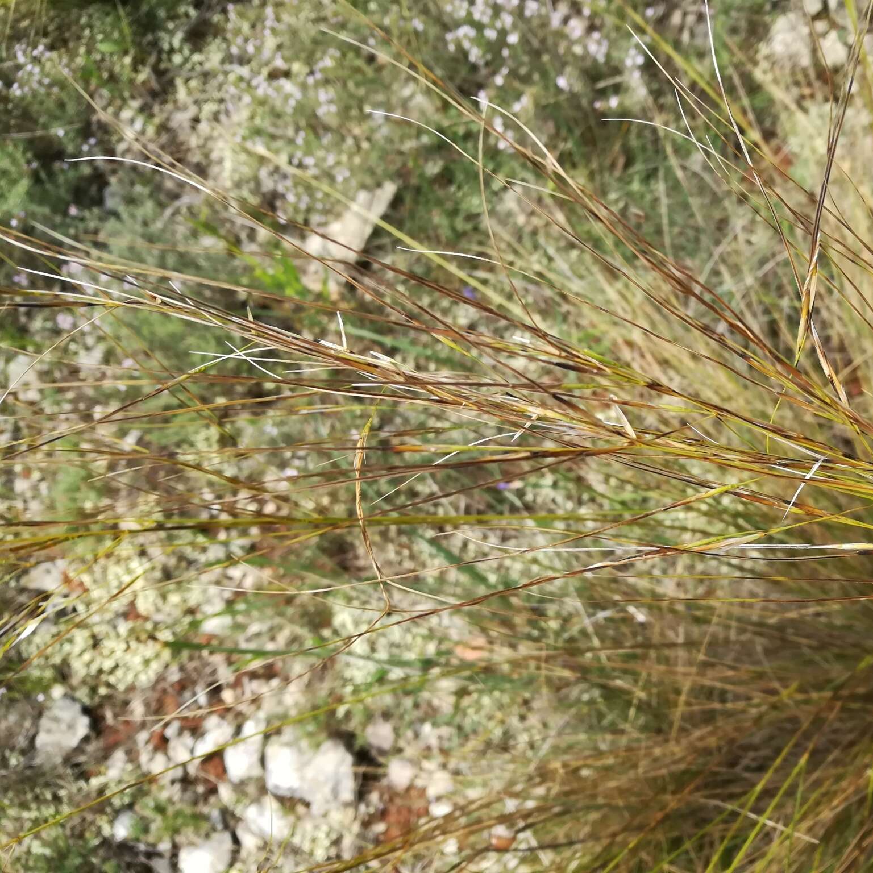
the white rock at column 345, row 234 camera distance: 103.5 cm
